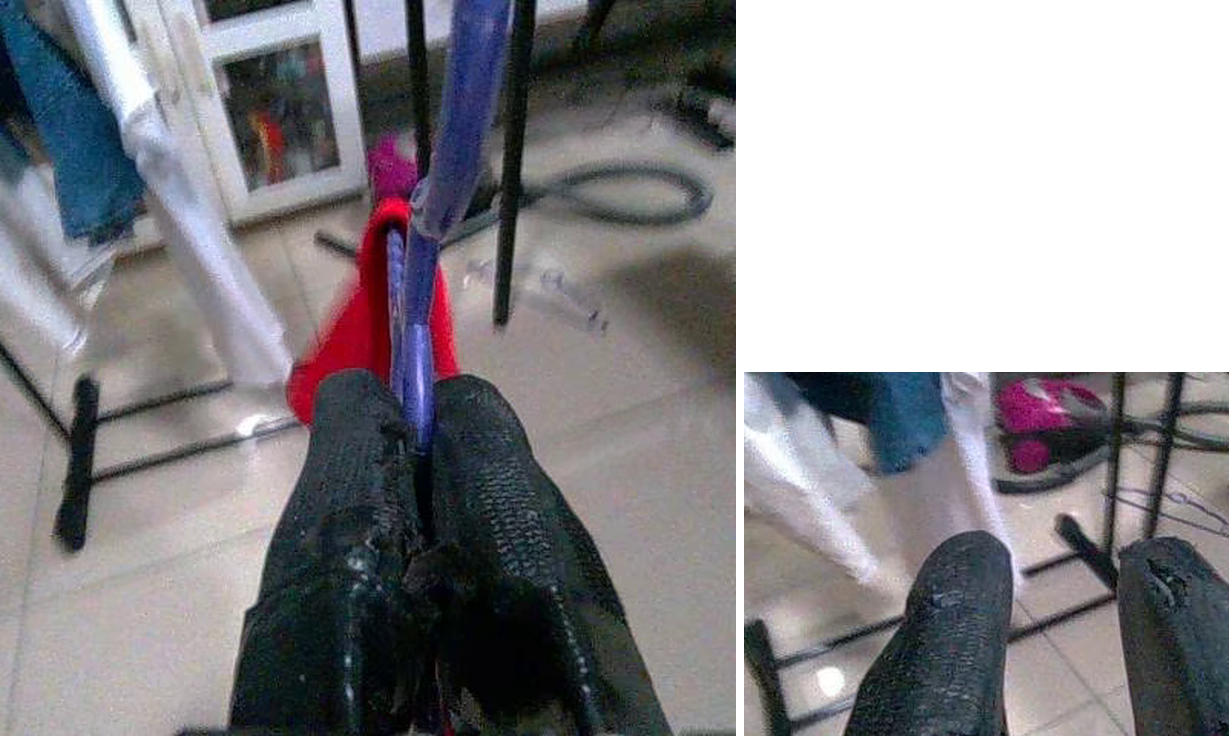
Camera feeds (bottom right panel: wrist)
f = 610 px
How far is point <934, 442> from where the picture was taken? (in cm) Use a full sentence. In this image, the depth of point <934, 442> is roughly 62.2 centimeters.
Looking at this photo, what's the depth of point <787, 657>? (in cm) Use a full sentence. From where the picture was taken, point <787, 657> is about 109.9 centimeters away.
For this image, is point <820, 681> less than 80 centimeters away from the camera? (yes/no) No
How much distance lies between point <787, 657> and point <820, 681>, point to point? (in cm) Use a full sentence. Taking depth into account, point <787, 657> and point <820, 681> are 8.3 centimeters apart.
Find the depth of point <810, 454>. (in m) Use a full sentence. Point <810, 454> appears at a camera distance of 0.671 meters.
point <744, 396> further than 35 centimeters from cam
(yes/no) Yes
